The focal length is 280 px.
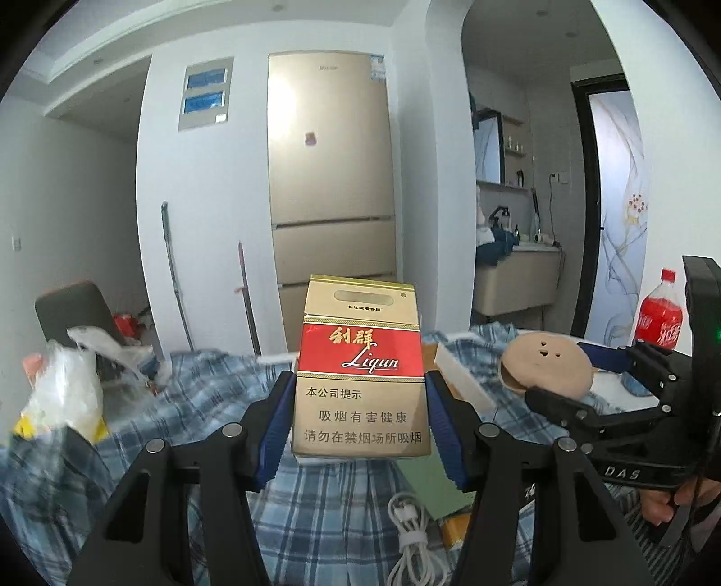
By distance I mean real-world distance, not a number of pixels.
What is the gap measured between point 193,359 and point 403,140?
5.362 feet

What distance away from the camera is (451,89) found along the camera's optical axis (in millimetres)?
1077

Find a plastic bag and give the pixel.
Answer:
(63,396)

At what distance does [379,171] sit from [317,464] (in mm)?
1096

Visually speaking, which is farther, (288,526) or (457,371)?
(457,371)

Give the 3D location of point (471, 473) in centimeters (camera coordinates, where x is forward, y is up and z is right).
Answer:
(6.1, -4.6, 3.0)

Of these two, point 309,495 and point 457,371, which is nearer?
point 309,495

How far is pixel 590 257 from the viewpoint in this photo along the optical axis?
4.754 feet

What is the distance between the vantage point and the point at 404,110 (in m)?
1.387

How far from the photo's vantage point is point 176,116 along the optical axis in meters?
1.118

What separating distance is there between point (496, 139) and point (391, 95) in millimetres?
876

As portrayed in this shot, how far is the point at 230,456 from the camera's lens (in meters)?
0.062

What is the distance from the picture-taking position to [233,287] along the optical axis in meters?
1.547

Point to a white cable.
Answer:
(412, 532)

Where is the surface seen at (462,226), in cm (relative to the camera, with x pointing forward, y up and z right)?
(132.0, 40.1, 52.3)

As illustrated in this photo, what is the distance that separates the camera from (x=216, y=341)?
1614 mm

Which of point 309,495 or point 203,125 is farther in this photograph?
point 203,125

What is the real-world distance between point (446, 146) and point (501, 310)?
100.0cm

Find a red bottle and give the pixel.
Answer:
[658, 315]

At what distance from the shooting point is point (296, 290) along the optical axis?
113.9cm
